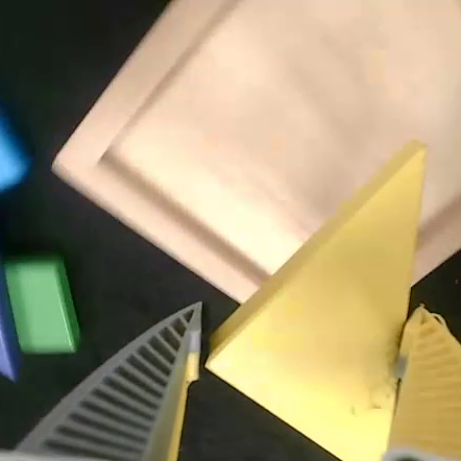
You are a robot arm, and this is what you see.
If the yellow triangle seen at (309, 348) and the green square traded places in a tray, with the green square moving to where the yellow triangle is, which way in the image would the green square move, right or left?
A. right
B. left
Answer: A.
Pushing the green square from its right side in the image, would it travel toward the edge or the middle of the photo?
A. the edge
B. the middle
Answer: A.
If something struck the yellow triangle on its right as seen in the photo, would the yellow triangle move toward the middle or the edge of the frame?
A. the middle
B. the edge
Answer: A.
